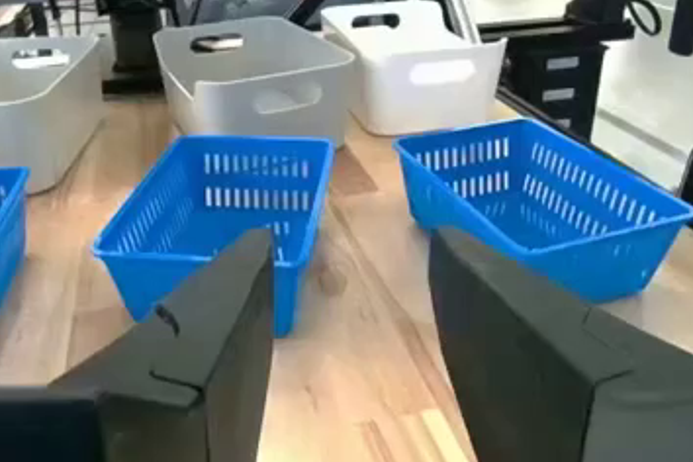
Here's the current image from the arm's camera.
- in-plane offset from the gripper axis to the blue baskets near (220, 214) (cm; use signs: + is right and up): -7.1, -14.7
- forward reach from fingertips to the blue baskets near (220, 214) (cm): 32.0
